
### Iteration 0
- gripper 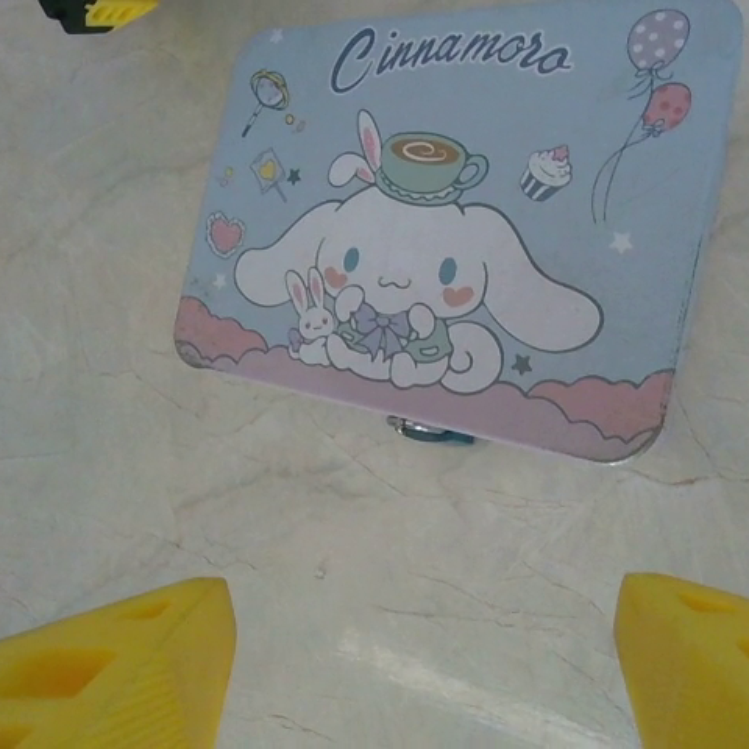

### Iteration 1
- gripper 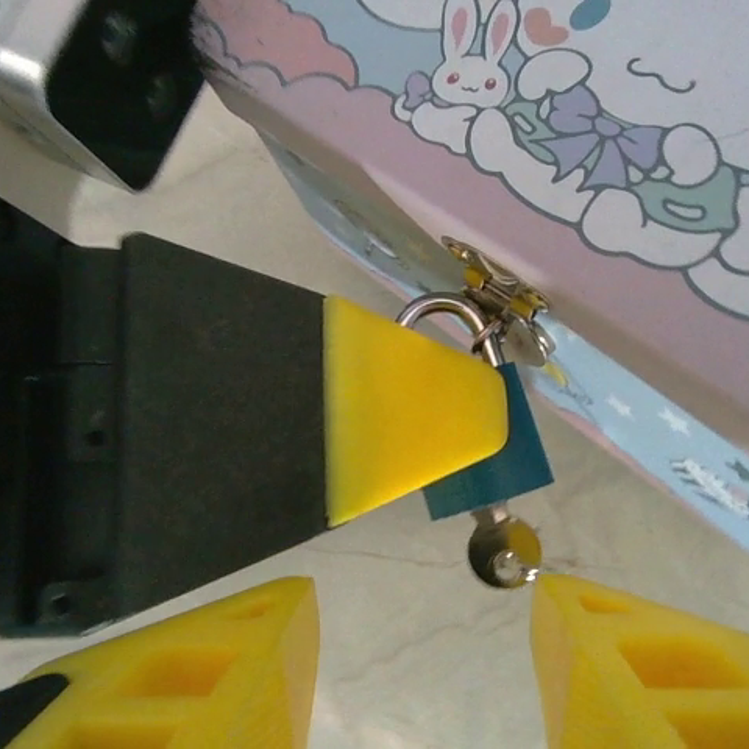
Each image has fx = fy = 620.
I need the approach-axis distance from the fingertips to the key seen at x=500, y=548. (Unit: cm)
2.1 cm

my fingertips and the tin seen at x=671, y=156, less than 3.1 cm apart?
No

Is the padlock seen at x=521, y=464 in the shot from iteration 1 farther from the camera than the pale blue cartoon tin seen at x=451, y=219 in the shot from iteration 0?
No

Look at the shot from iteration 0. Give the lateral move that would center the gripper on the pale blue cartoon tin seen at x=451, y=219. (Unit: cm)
1.0 cm right

